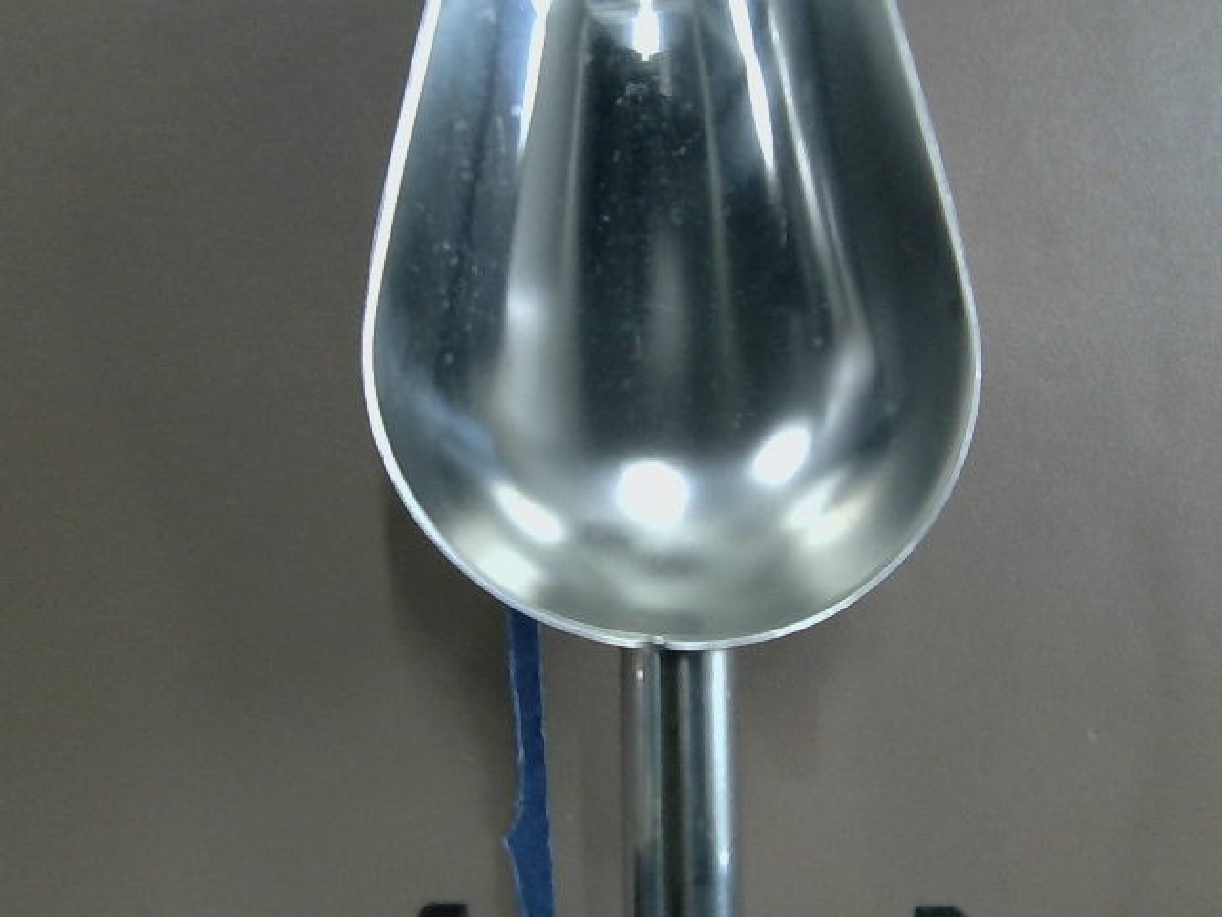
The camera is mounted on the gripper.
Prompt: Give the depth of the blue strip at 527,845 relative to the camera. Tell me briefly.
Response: It's 18.6 centimetres away.

